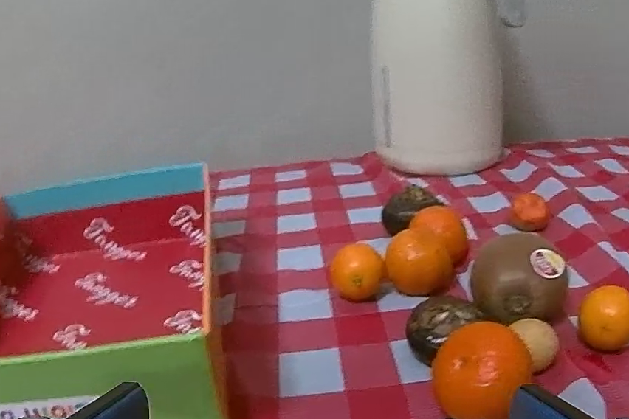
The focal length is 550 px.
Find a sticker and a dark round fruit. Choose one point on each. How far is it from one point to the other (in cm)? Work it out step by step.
Sticker: at (546, 262), depth ~ 25.2 cm
Dark round fruit: at (435, 316), depth ~ 24.4 cm
Offset across the image ~ 6.1 cm
Depth offset = 25.2 - 24.4 = 0.8 cm
Total distance = sqrt(offset across the image**2 + depth offset**2) = sqrt(6.1**2 + 0.8**2) = 6.2 cm
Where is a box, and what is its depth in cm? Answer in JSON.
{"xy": [66, 293], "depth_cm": 33.0}
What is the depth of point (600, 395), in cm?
20.3
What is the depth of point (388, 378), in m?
0.24
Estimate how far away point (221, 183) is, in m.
0.52
